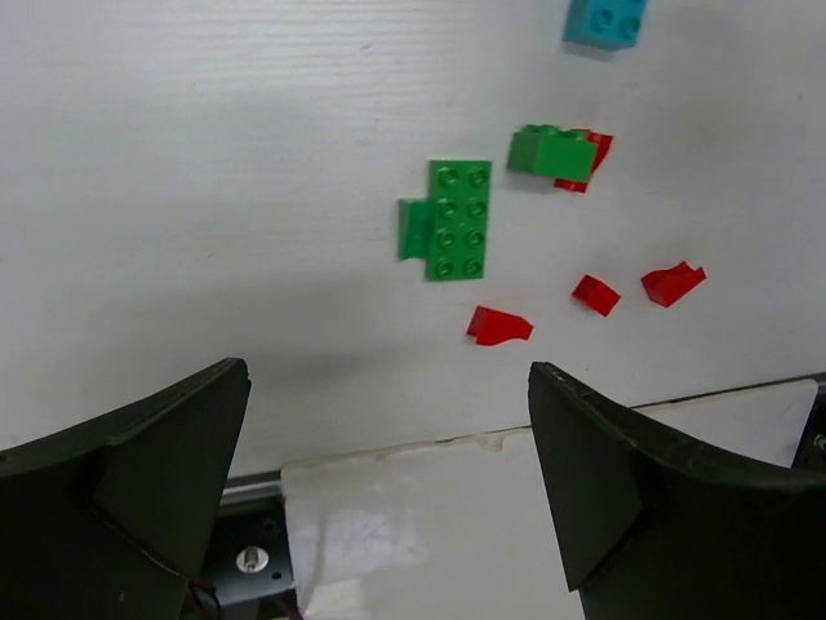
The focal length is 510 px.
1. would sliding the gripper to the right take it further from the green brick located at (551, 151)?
no
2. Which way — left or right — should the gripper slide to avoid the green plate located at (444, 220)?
left
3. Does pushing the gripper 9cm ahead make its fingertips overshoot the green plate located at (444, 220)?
no
